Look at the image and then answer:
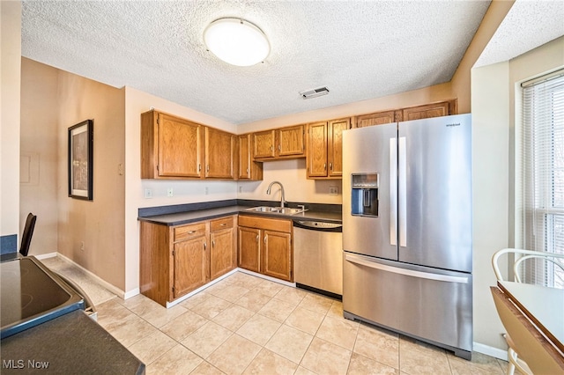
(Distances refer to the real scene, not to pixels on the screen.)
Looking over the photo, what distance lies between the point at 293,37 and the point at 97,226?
10.4ft

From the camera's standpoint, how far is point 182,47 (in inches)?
65.7

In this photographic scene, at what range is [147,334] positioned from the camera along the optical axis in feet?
5.93

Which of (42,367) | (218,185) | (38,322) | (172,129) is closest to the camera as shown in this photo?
(42,367)

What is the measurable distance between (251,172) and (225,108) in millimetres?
1051

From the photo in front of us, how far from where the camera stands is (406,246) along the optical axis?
172 centimetres

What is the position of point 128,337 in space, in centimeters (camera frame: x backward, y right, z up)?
(-176, -131, -128)

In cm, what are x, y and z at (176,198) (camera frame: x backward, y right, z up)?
(-288, -147, -15)

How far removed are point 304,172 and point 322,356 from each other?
2239mm

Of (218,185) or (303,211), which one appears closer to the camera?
(303,211)

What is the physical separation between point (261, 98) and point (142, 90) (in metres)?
1.39

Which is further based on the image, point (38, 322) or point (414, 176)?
point (414, 176)

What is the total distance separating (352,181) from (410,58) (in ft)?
3.89

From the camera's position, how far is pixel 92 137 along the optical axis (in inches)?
108

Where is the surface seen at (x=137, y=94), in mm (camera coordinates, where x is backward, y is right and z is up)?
(-2396, -1671, 1078)

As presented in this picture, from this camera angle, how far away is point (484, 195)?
62.2 inches

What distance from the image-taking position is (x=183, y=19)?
54.6 inches

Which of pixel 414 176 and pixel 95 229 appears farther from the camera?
pixel 95 229

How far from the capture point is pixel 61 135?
351 cm

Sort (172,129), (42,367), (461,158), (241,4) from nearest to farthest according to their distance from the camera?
(42,367) → (241,4) → (461,158) → (172,129)

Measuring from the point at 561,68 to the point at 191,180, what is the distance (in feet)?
11.9

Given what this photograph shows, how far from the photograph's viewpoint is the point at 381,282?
1833 millimetres

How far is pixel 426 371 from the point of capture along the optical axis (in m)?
1.46
